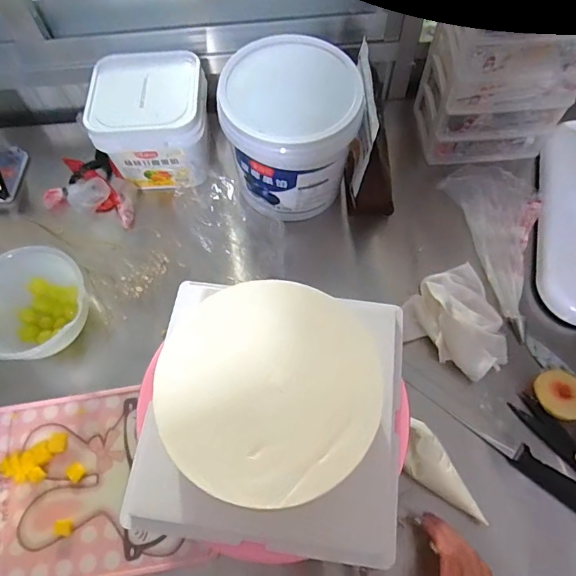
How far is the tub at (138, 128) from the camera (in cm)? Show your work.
Edge pixels: (145, 52), (145, 189)
Real size ≈ 22.5 cm
Apparent size = 189 − 52 = 137 px
Focal length ≈ 460 px
Distance from the camera = focal length × real size / apparent size = 460 × 22.5 / 137 = 75.5 cm
